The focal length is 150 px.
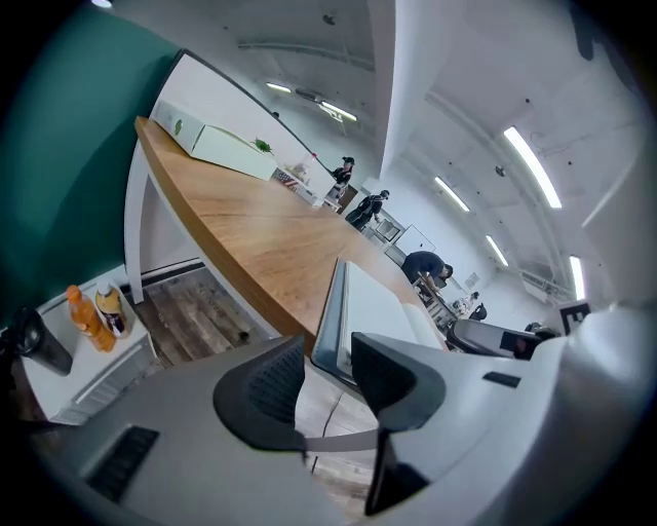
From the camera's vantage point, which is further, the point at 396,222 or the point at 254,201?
the point at 396,222

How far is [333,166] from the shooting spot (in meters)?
4.878

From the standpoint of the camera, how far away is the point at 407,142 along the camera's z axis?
3384 mm

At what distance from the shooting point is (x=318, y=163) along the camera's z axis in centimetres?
111.1

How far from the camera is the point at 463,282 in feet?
14.468

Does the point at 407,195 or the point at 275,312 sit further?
the point at 407,195

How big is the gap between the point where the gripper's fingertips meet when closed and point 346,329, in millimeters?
19

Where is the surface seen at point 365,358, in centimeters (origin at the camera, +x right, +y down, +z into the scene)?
(2.2, 5.6, 7.8)

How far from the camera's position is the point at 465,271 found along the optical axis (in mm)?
4341

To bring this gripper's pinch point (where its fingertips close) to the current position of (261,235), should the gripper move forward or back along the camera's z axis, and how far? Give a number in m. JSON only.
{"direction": "forward", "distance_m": 0.053}

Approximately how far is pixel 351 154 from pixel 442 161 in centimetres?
286.4

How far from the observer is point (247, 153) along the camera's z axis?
271mm

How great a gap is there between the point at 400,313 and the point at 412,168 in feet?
18.484

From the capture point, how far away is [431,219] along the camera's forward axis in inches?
173.02

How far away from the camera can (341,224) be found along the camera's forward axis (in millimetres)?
669

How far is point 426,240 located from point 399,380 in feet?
18.486

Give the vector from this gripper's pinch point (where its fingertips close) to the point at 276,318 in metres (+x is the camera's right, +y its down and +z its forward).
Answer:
(-0.047, -0.007, 0.003)

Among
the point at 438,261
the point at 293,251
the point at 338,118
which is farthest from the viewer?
the point at 338,118

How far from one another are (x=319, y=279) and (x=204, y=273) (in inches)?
40.66

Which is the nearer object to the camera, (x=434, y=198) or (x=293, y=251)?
(x=293, y=251)

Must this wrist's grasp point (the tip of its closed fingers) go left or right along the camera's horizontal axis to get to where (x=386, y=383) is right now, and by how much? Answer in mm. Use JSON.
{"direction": "right", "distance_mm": 21}

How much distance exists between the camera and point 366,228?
493.1cm

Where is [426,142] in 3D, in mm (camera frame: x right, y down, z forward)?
(2507, -2957, 2945)

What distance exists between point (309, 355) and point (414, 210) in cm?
549.0

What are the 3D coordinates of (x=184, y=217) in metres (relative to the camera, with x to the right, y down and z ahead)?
(-0.142, -0.042, 0.119)

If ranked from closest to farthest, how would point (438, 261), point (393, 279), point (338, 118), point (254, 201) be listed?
point (254, 201), point (393, 279), point (438, 261), point (338, 118)

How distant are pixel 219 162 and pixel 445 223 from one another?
5.825 m
